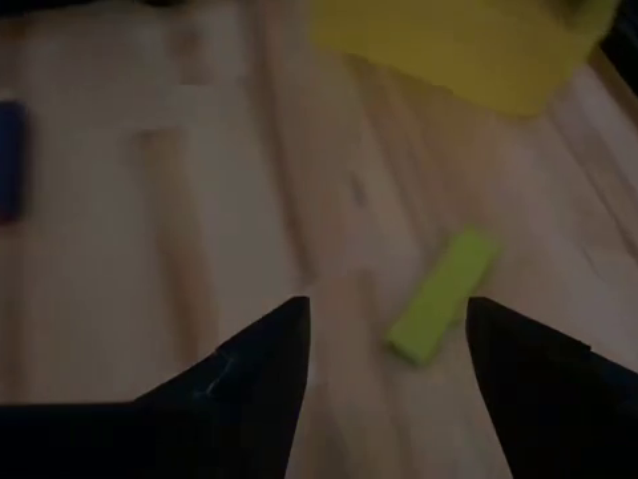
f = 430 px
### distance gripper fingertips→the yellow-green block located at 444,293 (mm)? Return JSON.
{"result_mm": 110}

